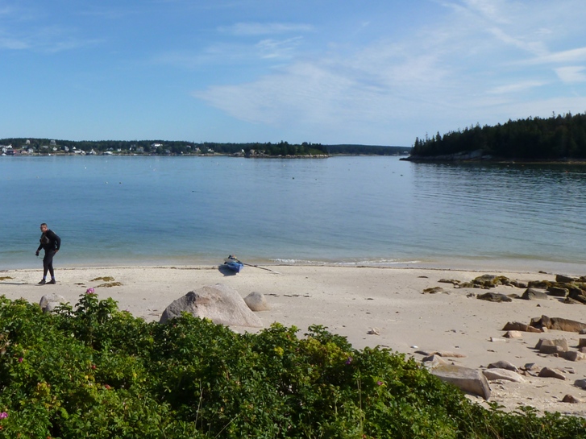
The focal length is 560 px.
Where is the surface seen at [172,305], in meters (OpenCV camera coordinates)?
(-2.51, 1.81, 11.55)

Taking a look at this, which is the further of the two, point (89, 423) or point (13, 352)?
point (13, 352)

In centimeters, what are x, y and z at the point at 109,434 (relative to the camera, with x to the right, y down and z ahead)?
(-154, 181, 461)

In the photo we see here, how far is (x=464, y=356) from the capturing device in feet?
35.9

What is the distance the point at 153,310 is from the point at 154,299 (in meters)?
1.72

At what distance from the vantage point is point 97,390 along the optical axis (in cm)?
507

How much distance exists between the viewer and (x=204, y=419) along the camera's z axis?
17.0 feet

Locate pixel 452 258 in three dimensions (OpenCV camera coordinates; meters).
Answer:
(7.66, 1.90, 27.12)

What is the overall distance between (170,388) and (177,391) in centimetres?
8

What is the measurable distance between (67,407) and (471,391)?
5.37 metres

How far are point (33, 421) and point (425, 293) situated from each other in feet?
49.9

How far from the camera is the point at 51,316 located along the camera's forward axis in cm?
737

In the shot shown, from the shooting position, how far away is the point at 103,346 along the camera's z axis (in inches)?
256

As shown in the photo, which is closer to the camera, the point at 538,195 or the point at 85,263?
the point at 85,263

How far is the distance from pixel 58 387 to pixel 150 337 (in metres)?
1.71

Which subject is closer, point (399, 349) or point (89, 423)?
point (89, 423)

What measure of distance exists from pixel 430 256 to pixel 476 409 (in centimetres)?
2191

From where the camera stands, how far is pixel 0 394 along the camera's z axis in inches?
201

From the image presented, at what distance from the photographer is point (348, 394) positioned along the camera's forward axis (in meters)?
5.64

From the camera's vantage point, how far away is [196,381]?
557cm

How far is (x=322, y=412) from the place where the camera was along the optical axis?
554 centimetres

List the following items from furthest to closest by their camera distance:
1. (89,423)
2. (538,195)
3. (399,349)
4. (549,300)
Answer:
(538,195) > (549,300) > (399,349) > (89,423)

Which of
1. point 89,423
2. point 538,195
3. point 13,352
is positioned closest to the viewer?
point 89,423
